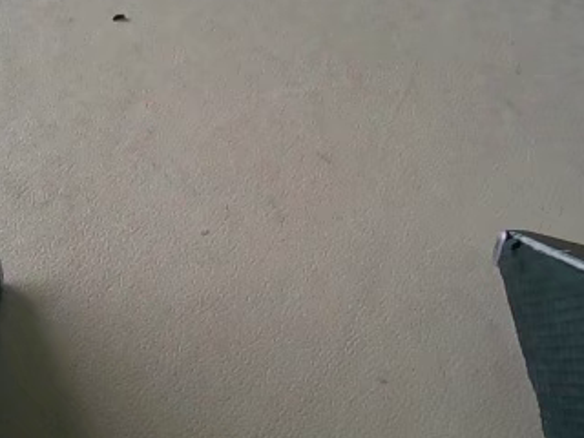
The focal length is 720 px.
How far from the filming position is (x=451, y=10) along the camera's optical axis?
15.0 centimetres

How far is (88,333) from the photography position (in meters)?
0.10

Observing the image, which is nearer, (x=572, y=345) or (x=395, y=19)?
(x=572, y=345)

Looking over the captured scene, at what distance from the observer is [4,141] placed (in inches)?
4.39

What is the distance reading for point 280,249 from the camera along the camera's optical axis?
0.11 metres

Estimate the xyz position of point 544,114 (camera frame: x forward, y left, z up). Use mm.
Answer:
(136, -44, 19)

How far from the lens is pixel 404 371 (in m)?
0.10

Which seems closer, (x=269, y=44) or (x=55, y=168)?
(x=55, y=168)

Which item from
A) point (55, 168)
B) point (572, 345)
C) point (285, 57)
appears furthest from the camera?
point (285, 57)

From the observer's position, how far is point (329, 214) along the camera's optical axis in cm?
11.4

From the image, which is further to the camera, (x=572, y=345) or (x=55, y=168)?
(x=55, y=168)

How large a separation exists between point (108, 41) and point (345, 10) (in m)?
0.05

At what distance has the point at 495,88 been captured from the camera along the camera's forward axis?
0.14 metres

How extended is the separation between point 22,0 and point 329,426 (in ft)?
0.32

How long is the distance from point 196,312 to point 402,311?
0.03m

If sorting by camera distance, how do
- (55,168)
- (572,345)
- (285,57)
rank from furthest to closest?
(285,57), (55,168), (572,345)

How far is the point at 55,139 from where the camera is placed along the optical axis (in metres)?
0.11

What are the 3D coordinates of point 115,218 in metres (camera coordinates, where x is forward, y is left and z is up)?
(0.107, 0.027, 0.000)

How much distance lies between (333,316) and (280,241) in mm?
14

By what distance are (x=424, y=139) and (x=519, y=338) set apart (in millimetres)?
39

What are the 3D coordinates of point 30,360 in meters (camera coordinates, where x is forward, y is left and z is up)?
(0.092, 0.035, -0.019)

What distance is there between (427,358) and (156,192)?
47 millimetres

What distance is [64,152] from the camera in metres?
0.11
